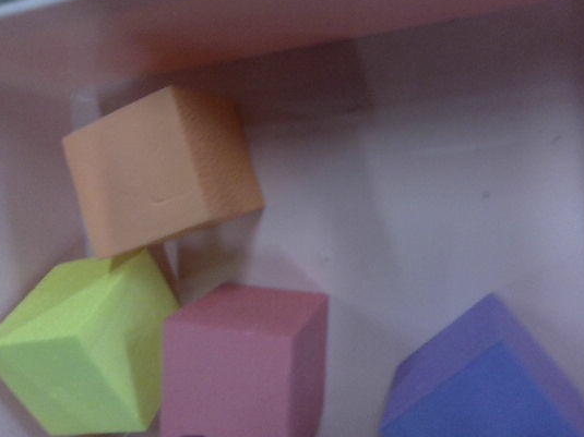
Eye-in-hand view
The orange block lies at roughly 8.3 in from the camera.
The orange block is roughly 3.1 in across.
